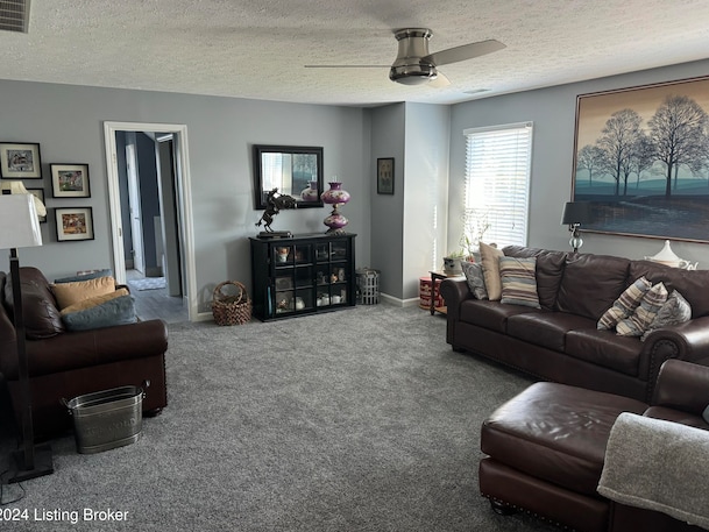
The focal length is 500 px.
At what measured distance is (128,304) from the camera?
3.22 m

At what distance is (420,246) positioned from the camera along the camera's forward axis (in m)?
6.25

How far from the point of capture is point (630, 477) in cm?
181

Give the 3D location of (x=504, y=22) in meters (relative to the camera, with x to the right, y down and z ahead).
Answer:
(0.87, -1.42, 2.91)

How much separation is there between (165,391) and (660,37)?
13.0ft

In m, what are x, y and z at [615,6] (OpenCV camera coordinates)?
(1.37, -1.36, 2.62)

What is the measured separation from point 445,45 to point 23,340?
3115 mm

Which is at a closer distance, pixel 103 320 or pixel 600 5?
pixel 600 5

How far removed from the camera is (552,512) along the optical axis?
2127mm

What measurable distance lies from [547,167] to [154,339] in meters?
4.06

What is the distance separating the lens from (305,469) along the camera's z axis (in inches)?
108

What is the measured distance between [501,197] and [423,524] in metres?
4.16

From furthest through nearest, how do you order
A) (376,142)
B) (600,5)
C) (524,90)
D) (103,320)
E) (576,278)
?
(376,142) > (524,90) > (576,278) > (103,320) > (600,5)

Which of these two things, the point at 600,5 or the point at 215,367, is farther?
the point at 215,367

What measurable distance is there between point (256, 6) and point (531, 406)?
2.46 meters

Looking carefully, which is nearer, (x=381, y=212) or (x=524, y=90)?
(x=524, y=90)

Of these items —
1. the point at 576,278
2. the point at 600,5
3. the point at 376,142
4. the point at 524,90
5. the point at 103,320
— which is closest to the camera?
the point at 600,5

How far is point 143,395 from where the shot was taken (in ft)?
10.6

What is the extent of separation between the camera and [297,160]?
6.10 meters

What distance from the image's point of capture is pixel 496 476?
228 centimetres

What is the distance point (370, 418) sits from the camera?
10.9 feet

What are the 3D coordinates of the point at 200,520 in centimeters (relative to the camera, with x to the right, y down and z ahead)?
(-71, 118, 233)

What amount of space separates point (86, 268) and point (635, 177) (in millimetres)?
5239
